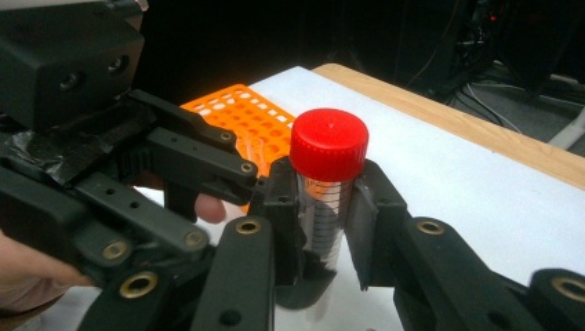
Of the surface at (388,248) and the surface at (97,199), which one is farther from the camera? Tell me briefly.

It would be the surface at (97,199).

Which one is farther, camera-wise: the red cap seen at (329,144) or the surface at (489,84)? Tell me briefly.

The surface at (489,84) sits farther back.

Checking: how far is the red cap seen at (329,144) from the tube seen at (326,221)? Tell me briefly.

1.1in or so.

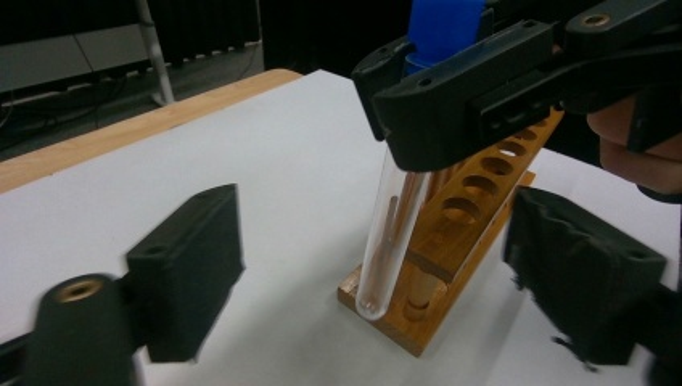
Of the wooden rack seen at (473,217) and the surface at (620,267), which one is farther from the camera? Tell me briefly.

It would be the wooden rack seen at (473,217).

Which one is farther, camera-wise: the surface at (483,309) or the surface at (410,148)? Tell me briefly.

The surface at (483,309) sits farther back.

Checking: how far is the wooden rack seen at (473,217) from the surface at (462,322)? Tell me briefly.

3.3in or so.

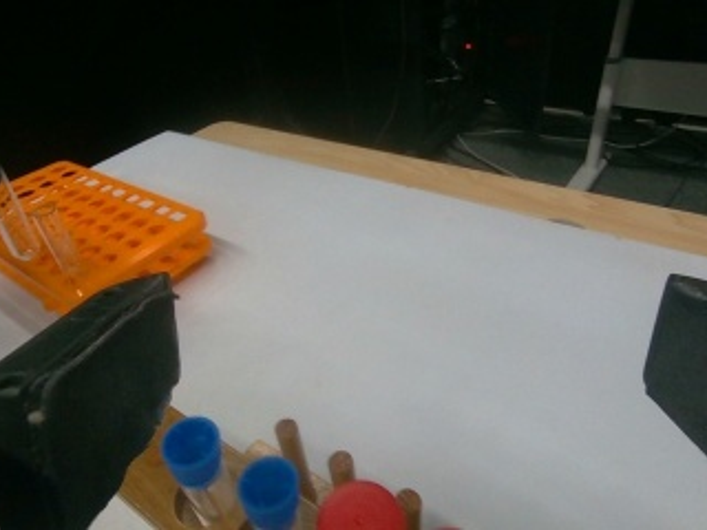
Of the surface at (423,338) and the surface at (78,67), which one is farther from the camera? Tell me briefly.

It would be the surface at (78,67).

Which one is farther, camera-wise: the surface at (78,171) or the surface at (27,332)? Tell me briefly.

The surface at (78,171) sits farther back.

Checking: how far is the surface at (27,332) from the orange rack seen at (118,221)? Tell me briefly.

4.3in or so.

